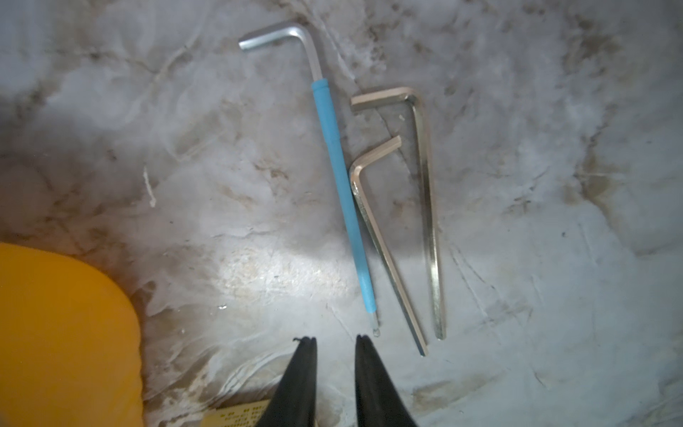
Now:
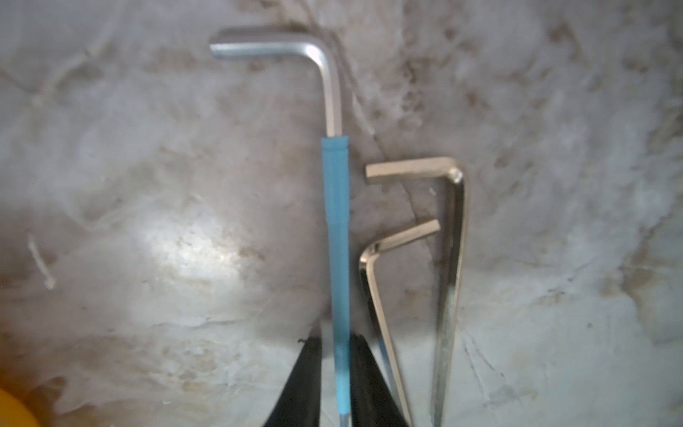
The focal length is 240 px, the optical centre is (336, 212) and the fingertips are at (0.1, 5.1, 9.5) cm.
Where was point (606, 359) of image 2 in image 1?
[591, 271]
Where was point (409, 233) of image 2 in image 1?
[383, 146]
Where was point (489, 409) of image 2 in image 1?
[489, 327]
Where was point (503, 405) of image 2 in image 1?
[502, 322]
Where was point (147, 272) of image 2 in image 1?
[212, 192]
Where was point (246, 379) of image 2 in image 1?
[279, 286]
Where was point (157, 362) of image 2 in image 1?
[216, 269]
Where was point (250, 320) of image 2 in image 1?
[280, 231]
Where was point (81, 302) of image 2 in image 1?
[170, 217]
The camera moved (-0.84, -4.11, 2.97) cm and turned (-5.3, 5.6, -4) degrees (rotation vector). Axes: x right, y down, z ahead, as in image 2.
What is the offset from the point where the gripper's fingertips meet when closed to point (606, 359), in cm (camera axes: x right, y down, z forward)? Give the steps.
Match in image 1: (591, 271)
Lens distortion: small
Corrected for the turn = (591, 271) rotated by (5.3, -5.6, 4) degrees = (538, 259)
Shift in y = 259 - 359 = -100 px
Pixels from centre = 259 - 212 = 47 px
Depth = (focal length * move down - pixels from centre * move ahead) / shift = (240 * (-4.11) - 47 * 2.97) / (-100) = (-986.4 - 139.59) / (-100) = -1125.99 / (-100) = 11.3 cm
Right of the camera ≈ 12.8 cm
Down from the camera ≈ 6.5 cm
Offset = (right, down, depth) - fingertips = (12.8, 6.5, 11.3) - (0.1, 5.1, 9.5) = (12.7, 1.4, 1.8) cm
Between the fingers? no
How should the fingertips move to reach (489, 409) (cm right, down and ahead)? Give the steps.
Match in image 1: (489, 327)
Lens distortion: small
Corrected for the turn = (489, 327) rotated by (5.3, -5.6, 4) degrees = (446, 304)
Shift in y = 304 - 409 = -105 px
Pixels from centre = 304 - 212 = 92 px
Depth = (focal length * move down - pixels from centre * move ahead) / shift = (240 * (-4.11) - 92 * 2.97) / (-105) = (-986.4 - 273.24) / (-105) = -1259.64 / (-105) = 12.0 cm
Right of the camera ≈ 7.7 cm
Down from the camera ≈ 9.2 cm
Offset = (right, down, depth) - fingertips = (7.7, 9.2, 12.0) - (0.1, 5.1, 9.5) = (7.6, 4.1, 2.5) cm
Between the fingers? no
